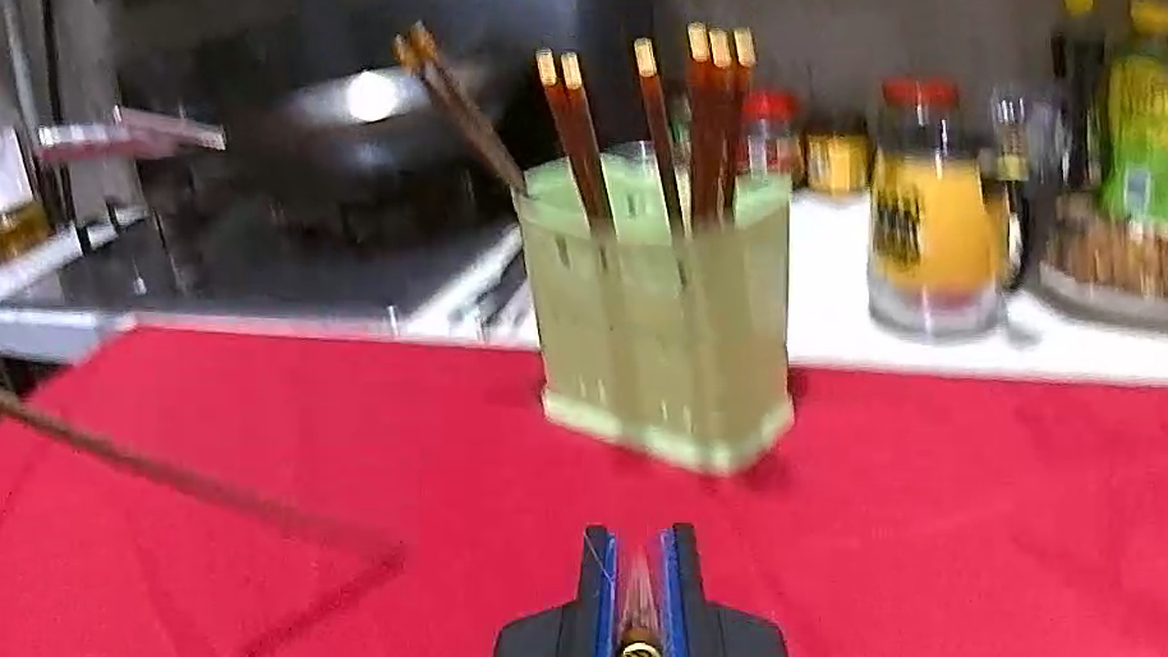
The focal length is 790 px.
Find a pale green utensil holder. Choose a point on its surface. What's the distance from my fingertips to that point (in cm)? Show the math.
Where the fingertips would meet: pixel (641, 575), depth ≈ 12.9 cm
Pale green utensil holder: pixel (663, 335), depth ≈ 39.6 cm
Forward = object depth - fingertip depth = 39.6 - 12.9 = 26.7 cm
Right of the fingertips ≈ 1.4 cm
Down from the fingertips ≈ -4.8 cm
Distance = √(forward² + right² + down²) = √(26.7² + 1.4² + (-4.8)²) = 27.2 cm
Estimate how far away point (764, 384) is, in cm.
42.2
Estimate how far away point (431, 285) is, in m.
0.66
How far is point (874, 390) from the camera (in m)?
0.47
